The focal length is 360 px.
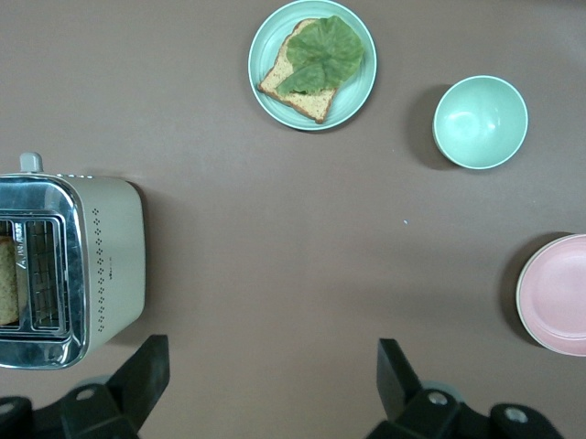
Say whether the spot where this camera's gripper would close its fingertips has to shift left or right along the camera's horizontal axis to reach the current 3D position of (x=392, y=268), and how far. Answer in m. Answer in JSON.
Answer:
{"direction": "right", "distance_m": 0.171}

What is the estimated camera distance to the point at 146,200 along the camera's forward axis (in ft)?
1.97

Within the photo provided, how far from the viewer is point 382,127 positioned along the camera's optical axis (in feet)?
1.87

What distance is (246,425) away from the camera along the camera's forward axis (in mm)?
630

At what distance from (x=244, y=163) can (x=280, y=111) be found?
10.2 cm

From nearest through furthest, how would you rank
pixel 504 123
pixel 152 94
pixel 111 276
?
pixel 111 276 < pixel 504 123 < pixel 152 94

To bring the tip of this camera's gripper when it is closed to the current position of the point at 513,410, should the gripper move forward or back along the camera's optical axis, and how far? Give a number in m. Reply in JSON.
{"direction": "back", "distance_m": 0.064}

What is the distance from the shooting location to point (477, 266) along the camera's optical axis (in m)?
0.58

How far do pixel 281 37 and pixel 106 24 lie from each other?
0.947 ft

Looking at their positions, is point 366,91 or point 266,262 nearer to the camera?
point 366,91

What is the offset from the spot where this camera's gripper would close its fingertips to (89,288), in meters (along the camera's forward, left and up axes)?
(0.286, 0.254, -0.021)

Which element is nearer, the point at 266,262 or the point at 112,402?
the point at 112,402

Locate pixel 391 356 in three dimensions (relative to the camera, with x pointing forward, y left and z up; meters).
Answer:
(0.133, -0.036, -0.050)

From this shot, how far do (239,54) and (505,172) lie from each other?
0.47 metres

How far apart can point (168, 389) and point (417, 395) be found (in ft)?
2.08

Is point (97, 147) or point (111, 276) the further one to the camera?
point (97, 147)

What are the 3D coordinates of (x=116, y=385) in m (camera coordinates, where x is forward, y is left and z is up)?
(0.116, 0.059, -0.053)

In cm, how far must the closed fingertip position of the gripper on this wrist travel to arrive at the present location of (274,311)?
45.3

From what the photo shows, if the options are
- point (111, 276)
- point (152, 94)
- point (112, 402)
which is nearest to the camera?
point (112, 402)

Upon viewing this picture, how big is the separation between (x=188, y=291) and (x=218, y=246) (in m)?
0.10

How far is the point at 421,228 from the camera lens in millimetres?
583

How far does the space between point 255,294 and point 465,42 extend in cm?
53.1

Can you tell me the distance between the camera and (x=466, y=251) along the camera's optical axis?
583 mm

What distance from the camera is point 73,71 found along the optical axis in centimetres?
58.4

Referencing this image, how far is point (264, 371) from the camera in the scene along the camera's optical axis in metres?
0.62

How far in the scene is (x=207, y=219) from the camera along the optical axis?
598mm

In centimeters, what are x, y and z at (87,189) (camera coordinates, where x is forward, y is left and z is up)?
(46.3, 27.4, 4.4)
